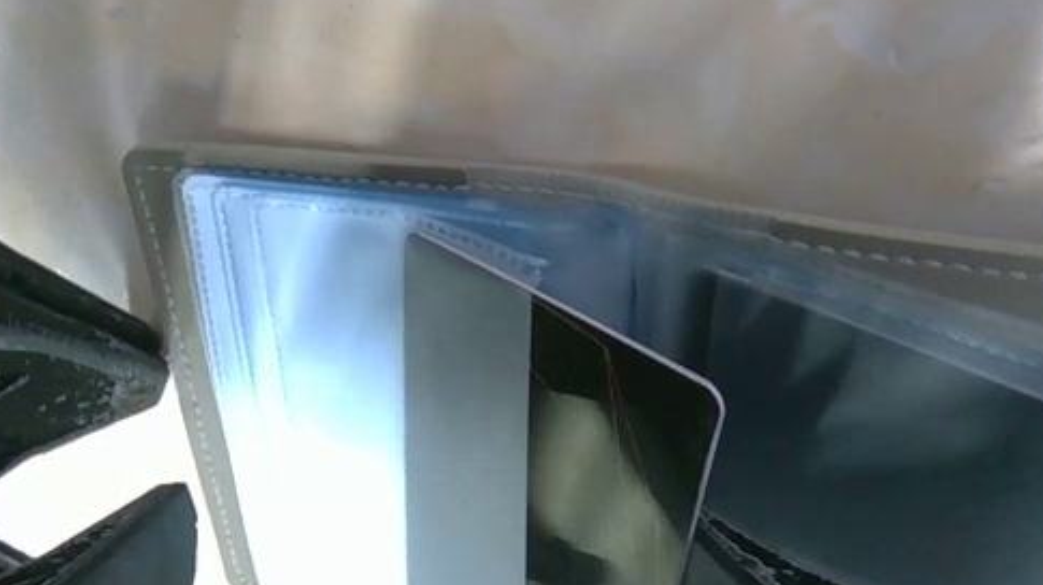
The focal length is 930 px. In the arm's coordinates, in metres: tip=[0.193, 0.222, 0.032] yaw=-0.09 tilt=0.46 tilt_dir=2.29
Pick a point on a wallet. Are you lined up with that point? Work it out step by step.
Wallet: pixel (1005, 398)
Spot straight below the gripper: (430, 473)
Offset right in the image ≈ 0.080 m
Offset up in the image ≈ 0.029 m
Image right, in the arm's axes = (cos(yaw), sin(yaw)) = (cos(-0.09), sin(-0.09)) = (0.996, -0.090)
Image up, in the arm's axes = (-sin(yaw), cos(yaw)) = (0.090, 0.996)
Move = offset right * image right + offset up * image up = 0.080 * (0.996, -0.090) + 0.029 * (0.090, 0.996) = (0.082, 0.022) m
Goal = tip + move = (0.193, 0.222) + (0.082, 0.022) = (0.275, 0.244) m
Length of the move = sqrt(0.082^2 + 0.022^2) = 0.085 m
Lined up (within 0.02 m)? 0.085 >= 0.02, so no
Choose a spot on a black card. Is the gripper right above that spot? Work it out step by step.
Black card: pixel (562, 424)
Spot straight below the gripper: (430, 473)
Offset right in the image ≈ 0.023 m
Offset up in the image ≈ 0.023 m
Image right, in the arm's axes = (cos(yaw), sin(yaw)) = (cos(-0.09), sin(-0.09)) = (0.996, -0.090)
Image up, in the arm's axes = (-sin(yaw), cos(yaw)) = (0.090, 0.996)
Move = offset right * image right + offset up * image up = 0.023 * (0.996, -0.090) + 0.023 * (0.090, 0.996) = (0.025, 0.021) m
Goal = tip + move = (0.193, 0.222) + (0.025, 0.021) = (0.218, 0.243) m
Length of the move = sqrt(0.025^2 + 0.021^2) = 0.033 m
Lined up (within 0.02 m)? 0.033 >= 0.02, so no
